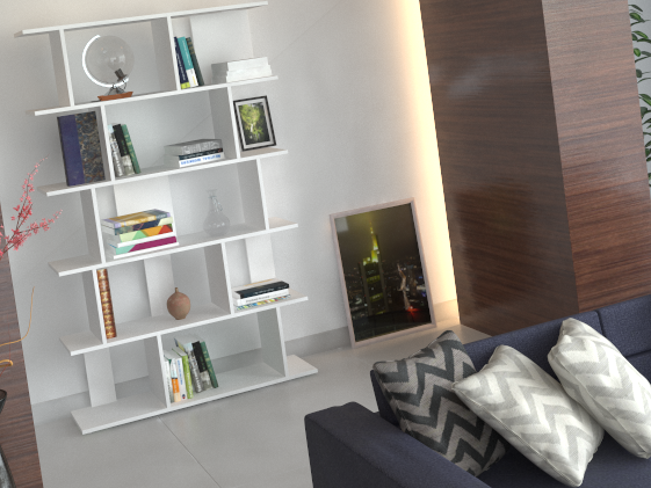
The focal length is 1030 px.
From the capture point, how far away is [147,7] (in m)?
4.81

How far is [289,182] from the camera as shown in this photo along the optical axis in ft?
17.2

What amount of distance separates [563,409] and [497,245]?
214 centimetres

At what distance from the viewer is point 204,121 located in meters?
5.01

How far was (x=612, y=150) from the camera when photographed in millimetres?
4591

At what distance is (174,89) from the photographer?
183 inches

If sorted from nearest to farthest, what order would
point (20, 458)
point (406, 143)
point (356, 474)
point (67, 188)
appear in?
point (20, 458) → point (356, 474) → point (67, 188) → point (406, 143)

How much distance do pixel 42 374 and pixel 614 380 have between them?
2.80 m

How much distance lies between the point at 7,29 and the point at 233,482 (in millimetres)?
2244

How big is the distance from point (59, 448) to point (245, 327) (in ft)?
3.66

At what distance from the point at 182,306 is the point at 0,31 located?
153cm

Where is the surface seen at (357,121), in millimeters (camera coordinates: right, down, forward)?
(171, -643, 5354)

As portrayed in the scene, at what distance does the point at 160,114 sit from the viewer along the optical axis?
194 inches

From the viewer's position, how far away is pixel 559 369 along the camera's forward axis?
10.0 ft

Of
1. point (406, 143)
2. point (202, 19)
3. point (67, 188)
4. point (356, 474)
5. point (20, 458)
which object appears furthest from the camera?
point (406, 143)

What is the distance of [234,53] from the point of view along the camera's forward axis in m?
5.00

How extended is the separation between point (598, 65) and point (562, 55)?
196 millimetres

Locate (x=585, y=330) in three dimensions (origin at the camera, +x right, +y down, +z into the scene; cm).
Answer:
(80, 26, 330)

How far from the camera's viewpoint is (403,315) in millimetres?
5539

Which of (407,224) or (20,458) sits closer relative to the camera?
(20,458)

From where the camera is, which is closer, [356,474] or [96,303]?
[356,474]

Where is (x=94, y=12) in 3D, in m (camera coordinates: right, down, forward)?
(-1.09, -1.09, 4.71)

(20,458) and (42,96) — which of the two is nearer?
(20,458)
